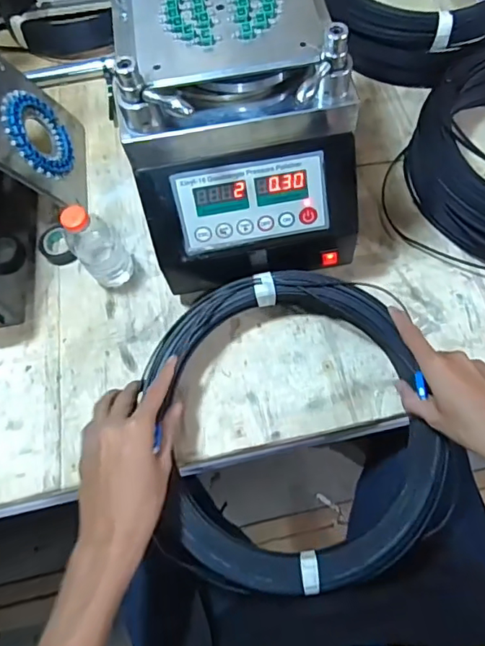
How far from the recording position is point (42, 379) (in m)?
0.622

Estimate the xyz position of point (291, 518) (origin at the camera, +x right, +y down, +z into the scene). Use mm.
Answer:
(115, 429, 1242)

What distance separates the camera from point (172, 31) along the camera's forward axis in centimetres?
43.4

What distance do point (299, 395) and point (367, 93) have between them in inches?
18.16

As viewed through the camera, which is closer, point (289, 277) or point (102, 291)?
point (289, 277)

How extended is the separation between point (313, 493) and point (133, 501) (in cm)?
85.4

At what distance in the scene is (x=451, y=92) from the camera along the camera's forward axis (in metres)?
0.600

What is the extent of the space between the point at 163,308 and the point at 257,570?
0.983 feet

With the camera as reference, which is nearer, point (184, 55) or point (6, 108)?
point (184, 55)

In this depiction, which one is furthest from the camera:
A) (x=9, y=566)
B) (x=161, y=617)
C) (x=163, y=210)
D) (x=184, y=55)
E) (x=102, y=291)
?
(x=9, y=566)

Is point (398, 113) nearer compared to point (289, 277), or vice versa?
point (289, 277)

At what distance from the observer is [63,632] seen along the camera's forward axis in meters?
0.420

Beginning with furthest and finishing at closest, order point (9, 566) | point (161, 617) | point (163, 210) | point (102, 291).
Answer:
1. point (9, 566)
2. point (102, 291)
3. point (161, 617)
4. point (163, 210)

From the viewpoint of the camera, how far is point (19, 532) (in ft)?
4.190

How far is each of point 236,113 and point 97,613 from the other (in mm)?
417

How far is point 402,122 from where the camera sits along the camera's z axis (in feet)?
2.287

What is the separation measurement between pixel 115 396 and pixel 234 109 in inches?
12.11

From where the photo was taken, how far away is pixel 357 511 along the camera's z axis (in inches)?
26.34

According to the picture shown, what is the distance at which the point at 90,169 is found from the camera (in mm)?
719

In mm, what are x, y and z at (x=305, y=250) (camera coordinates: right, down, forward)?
(72, -85, 576)

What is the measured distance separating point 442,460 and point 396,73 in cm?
55.3

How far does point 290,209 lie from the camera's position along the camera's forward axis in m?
0.520

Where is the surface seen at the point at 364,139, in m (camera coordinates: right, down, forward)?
(0.175, -0.263, 0.697)
